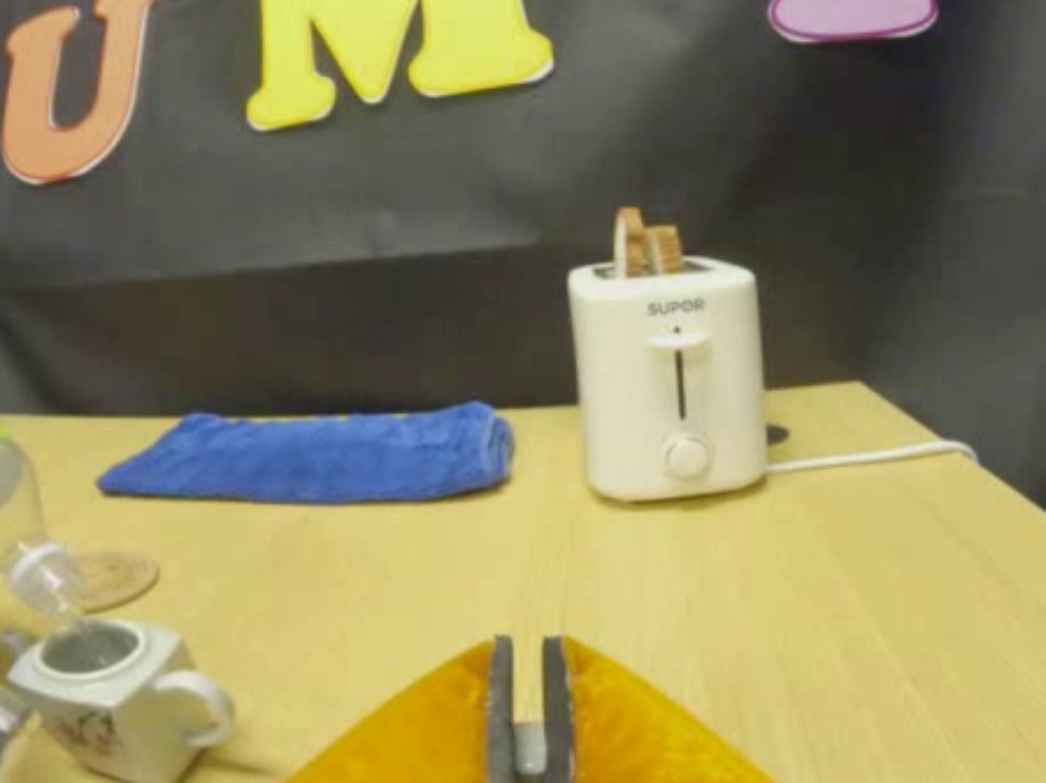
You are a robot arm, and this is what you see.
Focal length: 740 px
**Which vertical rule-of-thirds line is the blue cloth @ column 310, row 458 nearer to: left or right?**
left

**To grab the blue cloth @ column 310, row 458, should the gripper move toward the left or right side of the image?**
left

